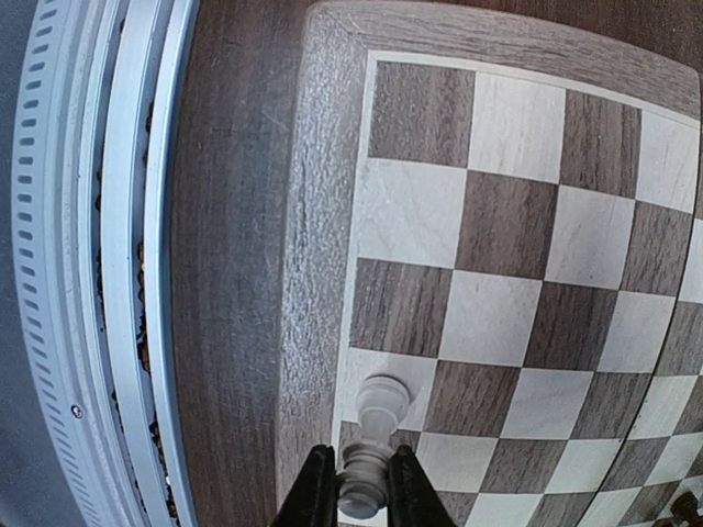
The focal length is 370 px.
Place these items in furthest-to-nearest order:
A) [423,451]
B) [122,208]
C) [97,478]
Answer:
[97,478]
[122,208]
[423,451]

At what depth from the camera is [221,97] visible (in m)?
0.134

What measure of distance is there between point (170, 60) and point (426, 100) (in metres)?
0.114

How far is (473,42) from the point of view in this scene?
0.314 ft

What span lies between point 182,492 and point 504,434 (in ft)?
0.637

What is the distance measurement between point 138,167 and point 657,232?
208mm

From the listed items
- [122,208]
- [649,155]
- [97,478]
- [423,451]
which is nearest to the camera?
[649,155]

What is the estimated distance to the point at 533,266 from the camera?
4.21 inches

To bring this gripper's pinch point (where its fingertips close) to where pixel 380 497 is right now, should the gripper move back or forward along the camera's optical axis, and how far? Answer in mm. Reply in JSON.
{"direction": "back", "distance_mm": 17}

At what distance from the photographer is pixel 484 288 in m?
0.111

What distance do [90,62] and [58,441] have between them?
0.260 metres

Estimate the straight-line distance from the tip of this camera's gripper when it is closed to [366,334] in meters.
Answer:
0.041

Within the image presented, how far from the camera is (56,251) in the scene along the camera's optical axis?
0.519ft

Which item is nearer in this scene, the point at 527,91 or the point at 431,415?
the point at 527,91

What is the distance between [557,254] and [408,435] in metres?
0.082

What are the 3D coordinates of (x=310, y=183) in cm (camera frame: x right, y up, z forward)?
(-1.4, 2.4, 11.2)

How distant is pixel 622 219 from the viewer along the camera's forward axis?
0.325ft

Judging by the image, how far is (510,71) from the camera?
0.315 ft

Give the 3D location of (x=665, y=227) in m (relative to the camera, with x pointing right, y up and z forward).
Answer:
(0.105, 0.011, 0.097)

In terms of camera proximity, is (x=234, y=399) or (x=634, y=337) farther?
(x=234, y=399)

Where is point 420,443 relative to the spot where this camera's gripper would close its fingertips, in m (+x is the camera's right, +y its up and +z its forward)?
(0.022, -0.013, 0.033)

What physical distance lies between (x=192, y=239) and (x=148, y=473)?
163 millimetres

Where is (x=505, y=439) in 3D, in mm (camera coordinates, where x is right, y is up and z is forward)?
(55, -66, 120)

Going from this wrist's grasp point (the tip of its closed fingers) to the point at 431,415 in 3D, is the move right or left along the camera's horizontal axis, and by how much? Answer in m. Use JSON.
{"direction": "right", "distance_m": 0.024}

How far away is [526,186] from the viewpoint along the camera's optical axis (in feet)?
0.336

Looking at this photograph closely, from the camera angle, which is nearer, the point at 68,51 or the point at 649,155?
the point at 649,155

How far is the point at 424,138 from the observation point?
0.104 metres
